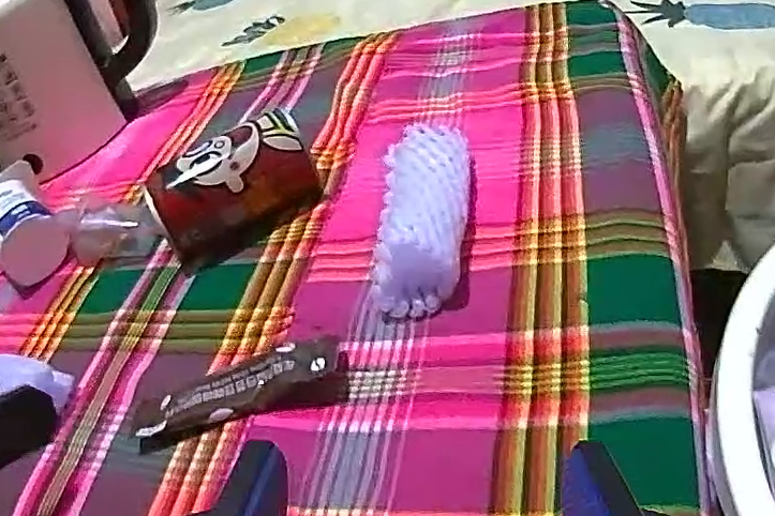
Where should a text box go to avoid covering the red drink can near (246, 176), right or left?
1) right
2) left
1) right

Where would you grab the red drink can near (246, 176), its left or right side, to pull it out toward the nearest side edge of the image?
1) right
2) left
2) left

